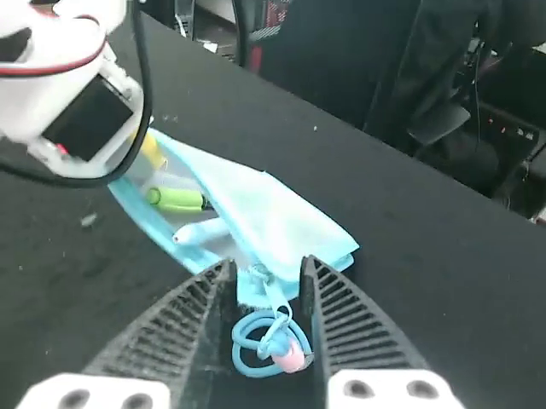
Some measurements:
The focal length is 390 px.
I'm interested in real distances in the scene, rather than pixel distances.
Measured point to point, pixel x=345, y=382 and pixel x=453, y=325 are 276 millimeters apart.
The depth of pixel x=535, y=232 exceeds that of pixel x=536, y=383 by 117 millimeters.
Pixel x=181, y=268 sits 301 millimeters from the camera.
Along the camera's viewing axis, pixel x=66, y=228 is 309 millimeters out.
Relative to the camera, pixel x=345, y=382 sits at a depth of 76 millimeters.
